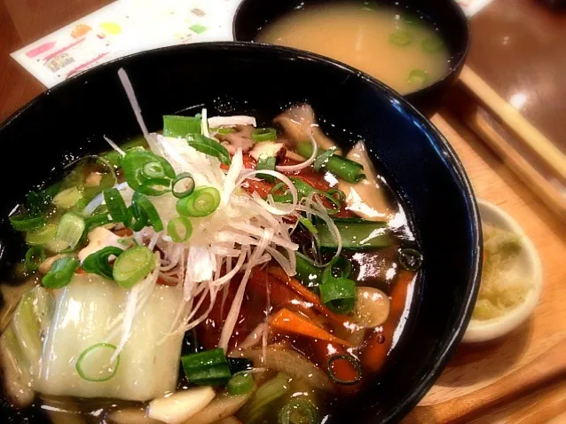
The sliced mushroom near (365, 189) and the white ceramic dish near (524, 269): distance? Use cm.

7.9 centimetres.

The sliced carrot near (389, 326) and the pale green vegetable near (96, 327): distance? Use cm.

10.8 centimetres.

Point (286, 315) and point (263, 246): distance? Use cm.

2.7 centimetres.

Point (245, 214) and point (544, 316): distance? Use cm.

14.7 centimetres.

